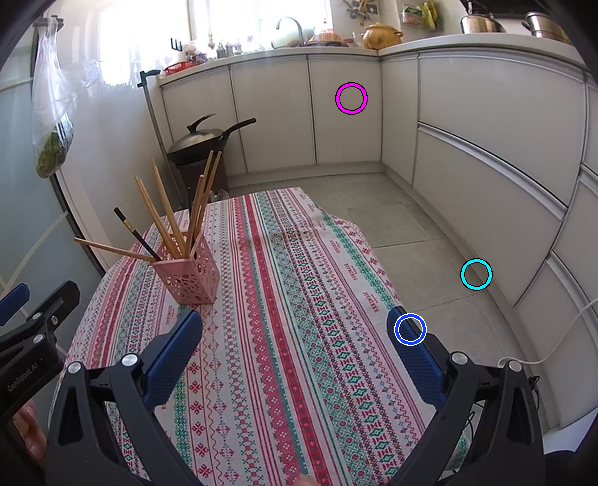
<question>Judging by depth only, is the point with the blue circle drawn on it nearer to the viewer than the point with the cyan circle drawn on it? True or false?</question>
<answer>True</answer>
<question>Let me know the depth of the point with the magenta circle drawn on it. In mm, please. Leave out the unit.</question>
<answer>1028</answer>
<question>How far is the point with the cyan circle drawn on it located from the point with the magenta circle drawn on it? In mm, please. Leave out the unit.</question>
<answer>1038</answer>
